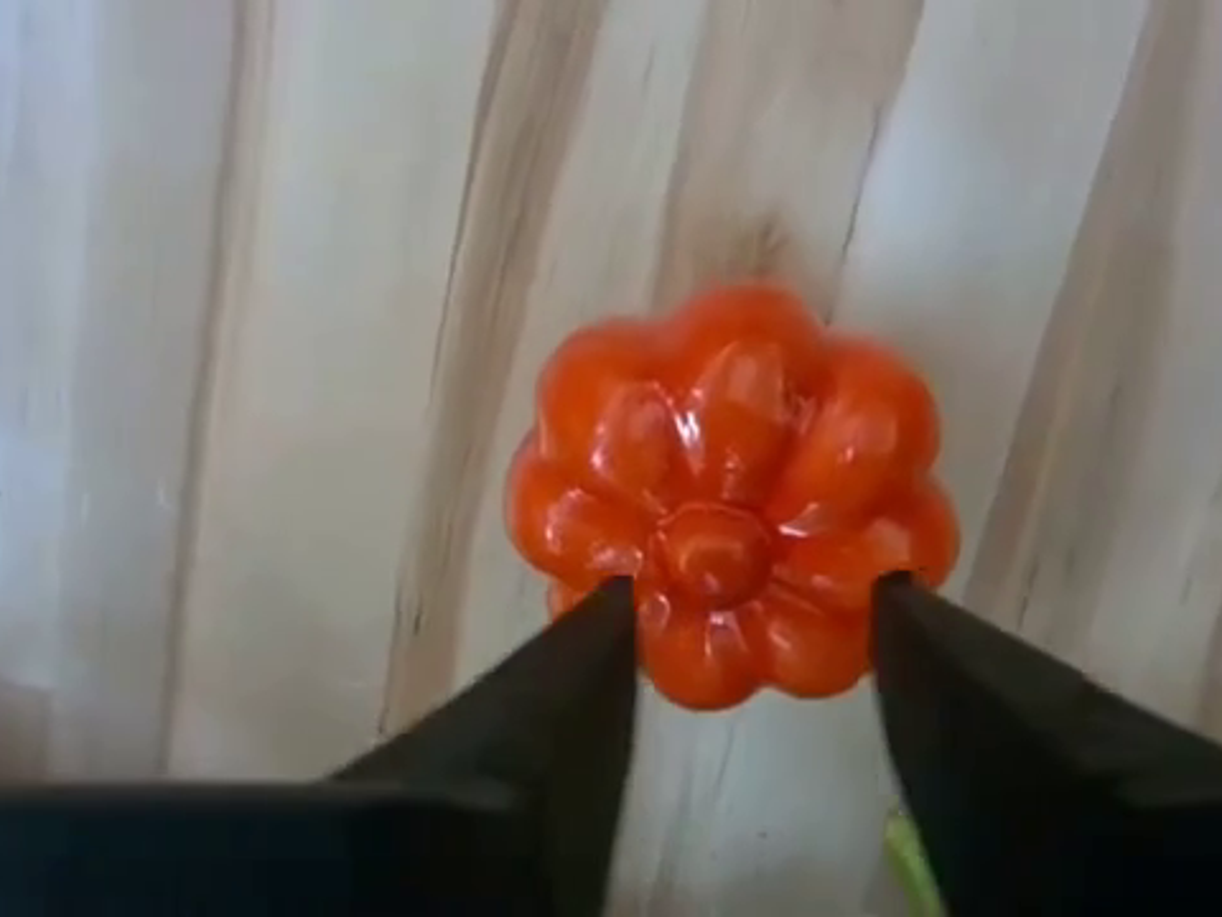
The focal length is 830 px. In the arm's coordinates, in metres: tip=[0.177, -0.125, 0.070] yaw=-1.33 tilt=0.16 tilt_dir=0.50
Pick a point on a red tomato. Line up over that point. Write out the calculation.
Red tomato: at (724, 497)
Going straight down, the gripper lands at: (752, 560)
Offset right in the picture: about -0.005 m
Offset up in the picture: about 0.009 m
Picture right, in the arm's axes = (cos(yaw), sin(yaw)) = (cos(-1.33), sin(-1.33)) = (0.238, -0.971)
Picture up, in the arm's axes = (-sin(yaw), cos(yaw)) = (0.971, 0.238)
Move = offset right * picture right + offset up * picture up = -0.005 * (0.238, -0.971) + 0.009 * (0.971, 0.238) = (0.008, 0.007) m
Goal = tip + move = (0.177, -0.125) + (0.008, 0.007) = (0.185, -0.118) m
Length of the move = sqrt(0.008^2 + 0.007^2) = 0.011 m
Lined up before moving (within 0.02 m)? 0.011 < 0.02, so yes
